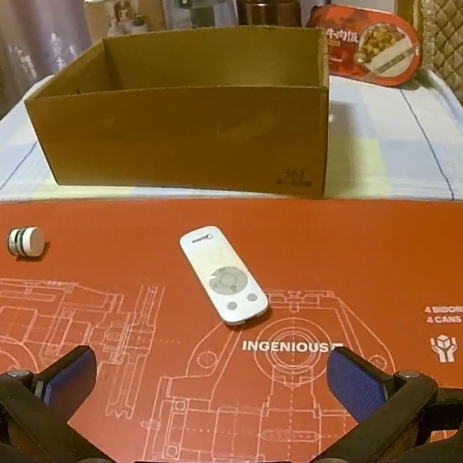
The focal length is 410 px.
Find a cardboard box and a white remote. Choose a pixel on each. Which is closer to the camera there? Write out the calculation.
Cardboard box: at (223, 108), depth: about 37.0 cm
White remote: at (238, 299), depth: about 32.9 cm
Depths: 32.9 < 37.0
Answer: white remote
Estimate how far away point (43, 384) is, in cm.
9.2
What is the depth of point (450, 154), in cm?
46.0
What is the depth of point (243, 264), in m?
0.354
